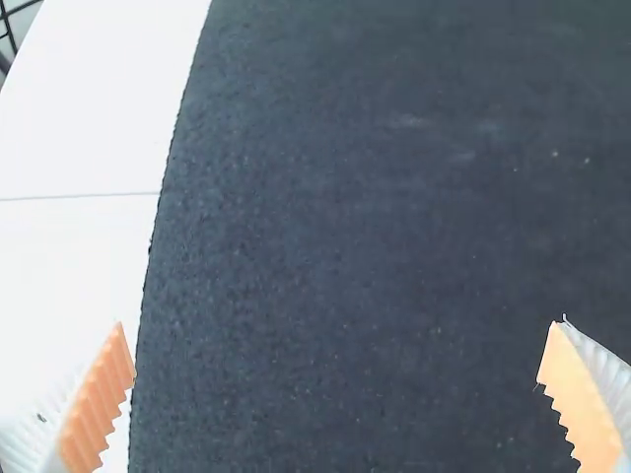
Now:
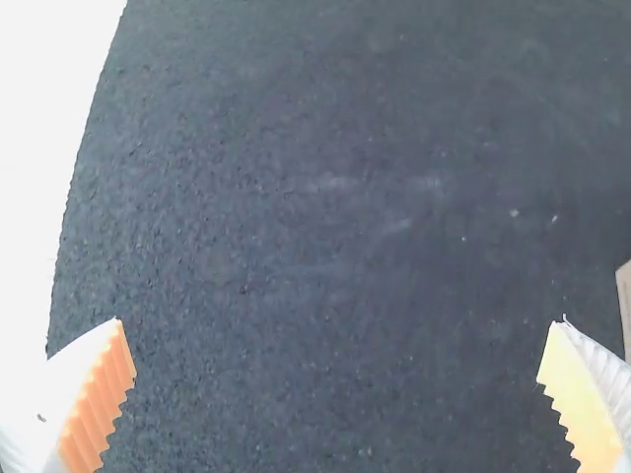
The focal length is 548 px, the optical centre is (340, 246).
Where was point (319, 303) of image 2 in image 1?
[401, 211]
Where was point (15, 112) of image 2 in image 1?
[116, 58]
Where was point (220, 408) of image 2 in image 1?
[313, 295]
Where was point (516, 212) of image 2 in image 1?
[556, 153]
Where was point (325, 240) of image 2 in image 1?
[406, 164]
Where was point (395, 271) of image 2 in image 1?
[462, 190]
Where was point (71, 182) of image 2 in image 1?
[179, 114]
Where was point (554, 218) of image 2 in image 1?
[587, 159]
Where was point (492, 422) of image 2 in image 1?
[539, 315]
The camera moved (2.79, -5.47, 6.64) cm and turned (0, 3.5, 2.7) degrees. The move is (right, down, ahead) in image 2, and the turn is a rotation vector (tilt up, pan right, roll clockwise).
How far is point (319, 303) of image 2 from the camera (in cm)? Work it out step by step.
Same point in image 1: (401, 211)
Lens distortion: small
Without the rotation = (401, 211) rotated by (0, -3.5, -2.7) degrees = (366, 209)
Shift in y = 209 − 303 = -94 px
Pixels from centre = 209 − 246 = -37 px
Depth = (focal length × move down − pixels from centre × move ahead) / shift = (548 × (-5.47) − (-37) × 6.64) / (-94) = (-2997.56 − (-245.68)) / (-94) = -2751.88 / (-94) = 29.3 cm
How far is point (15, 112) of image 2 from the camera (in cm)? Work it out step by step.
Same point in image 1: (116, 58)
Lens distortion: too large to triangulate
Depth by eye ≈ 37.2 cm
